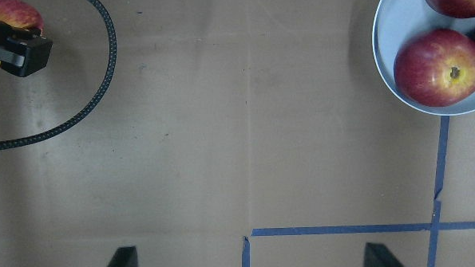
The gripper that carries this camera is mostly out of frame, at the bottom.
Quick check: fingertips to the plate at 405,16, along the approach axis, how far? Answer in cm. 25.8
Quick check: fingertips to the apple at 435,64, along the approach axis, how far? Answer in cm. 20.4
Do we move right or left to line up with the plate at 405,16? right
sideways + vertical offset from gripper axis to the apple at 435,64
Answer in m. right: 0.194, then up: 0.094
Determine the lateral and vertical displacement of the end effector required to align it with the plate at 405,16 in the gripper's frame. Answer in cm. right: 18.9, then up: 15.0
